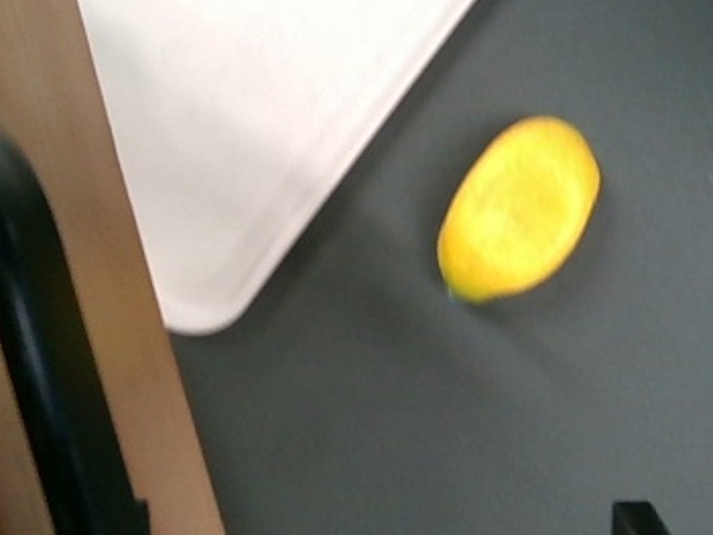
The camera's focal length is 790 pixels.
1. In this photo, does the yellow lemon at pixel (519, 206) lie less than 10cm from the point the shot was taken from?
No
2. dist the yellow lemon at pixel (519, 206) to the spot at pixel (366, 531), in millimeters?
Approx. 186mm
